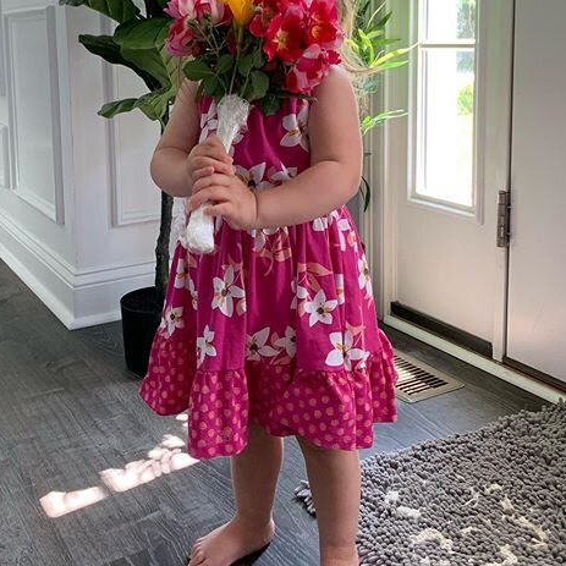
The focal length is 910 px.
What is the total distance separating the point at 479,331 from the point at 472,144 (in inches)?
17.0

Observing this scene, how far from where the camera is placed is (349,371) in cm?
119

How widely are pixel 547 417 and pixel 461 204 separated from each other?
0.56 m

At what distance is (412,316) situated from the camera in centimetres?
235

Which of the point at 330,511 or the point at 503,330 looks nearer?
the point at 330,511

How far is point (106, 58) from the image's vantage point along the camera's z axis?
1.96 meters

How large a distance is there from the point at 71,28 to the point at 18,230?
91 cm

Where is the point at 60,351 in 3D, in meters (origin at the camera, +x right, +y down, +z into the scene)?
(-0.56, 0.17, 2.28)

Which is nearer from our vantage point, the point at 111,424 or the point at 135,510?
the point at 135,510

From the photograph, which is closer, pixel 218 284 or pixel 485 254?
pixel 218 284

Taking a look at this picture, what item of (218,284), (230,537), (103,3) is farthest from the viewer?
(103,3)

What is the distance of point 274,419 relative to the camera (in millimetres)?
1209

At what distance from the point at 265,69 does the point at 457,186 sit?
45.0 inches

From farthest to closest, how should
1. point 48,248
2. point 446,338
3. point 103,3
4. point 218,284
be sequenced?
point 48,248 → point 446,338 → point 103,3 → point 218,284

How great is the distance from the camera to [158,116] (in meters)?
1.92

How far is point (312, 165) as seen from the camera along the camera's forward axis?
3.76 feet

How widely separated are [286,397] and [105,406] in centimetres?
86

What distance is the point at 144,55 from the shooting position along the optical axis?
184cm

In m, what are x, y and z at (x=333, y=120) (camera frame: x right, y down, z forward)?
(0.06, -0.20, 1.14)

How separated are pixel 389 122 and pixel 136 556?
4.33 feet

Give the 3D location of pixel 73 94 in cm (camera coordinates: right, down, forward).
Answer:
(-55, -49, 236)

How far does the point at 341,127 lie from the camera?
114 cm

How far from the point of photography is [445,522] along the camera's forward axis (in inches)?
57.4
